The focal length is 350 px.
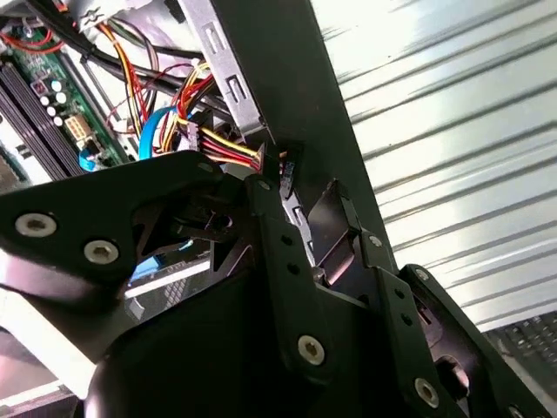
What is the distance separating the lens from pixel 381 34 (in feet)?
0.974

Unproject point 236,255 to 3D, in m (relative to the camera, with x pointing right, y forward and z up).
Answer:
(-0.012, 0.103, -0.014)

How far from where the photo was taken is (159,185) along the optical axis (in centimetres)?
9.3

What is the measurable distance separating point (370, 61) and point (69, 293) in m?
0.309

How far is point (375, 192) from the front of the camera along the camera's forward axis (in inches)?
14.37

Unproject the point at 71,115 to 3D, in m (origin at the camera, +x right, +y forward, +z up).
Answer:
(-0.181, 0.300, 0.081)

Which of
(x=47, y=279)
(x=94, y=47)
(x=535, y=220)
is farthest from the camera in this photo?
(x=535, y=220)

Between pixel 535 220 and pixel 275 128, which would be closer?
pixel 275 128

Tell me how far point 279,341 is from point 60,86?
1.029 ft

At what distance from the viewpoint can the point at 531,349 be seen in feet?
1.575

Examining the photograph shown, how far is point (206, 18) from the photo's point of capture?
0.140 m

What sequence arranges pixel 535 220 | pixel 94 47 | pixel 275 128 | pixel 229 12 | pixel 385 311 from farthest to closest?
1. pixel 535 220
2. pixel 94 47
3. pixel 275 128
4. pixel 229 12
5. pixel 385 311

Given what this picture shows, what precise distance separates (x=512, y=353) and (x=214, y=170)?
0.558 metres

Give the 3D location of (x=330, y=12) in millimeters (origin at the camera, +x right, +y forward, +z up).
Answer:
(45, 288, 164)

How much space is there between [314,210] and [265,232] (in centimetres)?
8.0

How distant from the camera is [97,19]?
23.4 cm

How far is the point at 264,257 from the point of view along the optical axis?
0.083 m

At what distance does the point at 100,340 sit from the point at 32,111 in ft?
1.016

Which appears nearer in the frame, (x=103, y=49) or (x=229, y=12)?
(x=229, y=12)

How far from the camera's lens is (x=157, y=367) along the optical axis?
2.30 inches

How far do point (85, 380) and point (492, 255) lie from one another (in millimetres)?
447

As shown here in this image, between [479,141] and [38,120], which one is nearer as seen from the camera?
[38,120]

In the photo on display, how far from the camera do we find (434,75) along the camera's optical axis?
314 mm
